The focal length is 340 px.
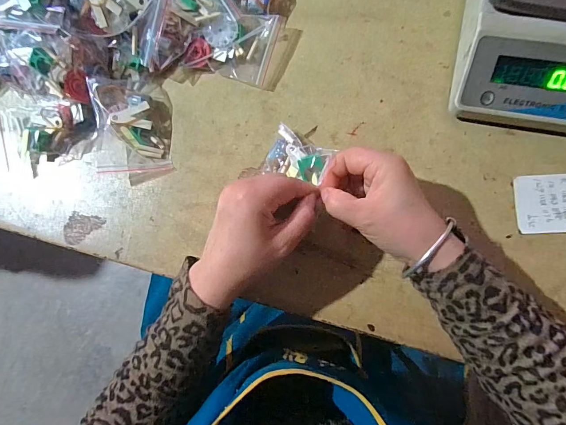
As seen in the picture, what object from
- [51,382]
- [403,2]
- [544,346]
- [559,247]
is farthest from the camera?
[51,382]

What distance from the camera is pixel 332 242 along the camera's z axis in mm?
370

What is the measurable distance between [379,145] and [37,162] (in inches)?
16.27

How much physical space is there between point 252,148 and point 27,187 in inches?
11.09

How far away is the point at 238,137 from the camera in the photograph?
0.397 metres

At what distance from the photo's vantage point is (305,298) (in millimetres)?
373

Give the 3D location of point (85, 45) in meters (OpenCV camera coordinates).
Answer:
(-0.230, -0.194, 0.391)

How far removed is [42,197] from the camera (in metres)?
0.411

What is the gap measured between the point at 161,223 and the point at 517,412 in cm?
38.3

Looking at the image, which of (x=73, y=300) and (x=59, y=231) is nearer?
(x=59, y=231)

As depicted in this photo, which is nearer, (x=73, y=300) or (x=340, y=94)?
(x=340, y=94)

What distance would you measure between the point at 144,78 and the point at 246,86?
0.415 ft

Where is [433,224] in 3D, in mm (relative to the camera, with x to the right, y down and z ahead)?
(124, 10, 288)

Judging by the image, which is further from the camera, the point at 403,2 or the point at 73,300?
the point at 73,300

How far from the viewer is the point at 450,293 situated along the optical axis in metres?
0.295

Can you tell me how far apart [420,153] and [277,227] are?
18.7 centimetres

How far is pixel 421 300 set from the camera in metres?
0.359

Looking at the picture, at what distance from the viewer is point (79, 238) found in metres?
0.401

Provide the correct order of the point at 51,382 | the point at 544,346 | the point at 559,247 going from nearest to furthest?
the point at 544,346 → the point at 559,247 → the point at 51,382

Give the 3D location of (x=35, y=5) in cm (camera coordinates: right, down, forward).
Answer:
(-25.7, -21.5, 34.5)

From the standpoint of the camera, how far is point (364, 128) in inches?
15.16

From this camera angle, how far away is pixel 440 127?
376 mm

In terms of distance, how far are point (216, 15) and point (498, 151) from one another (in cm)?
34.3
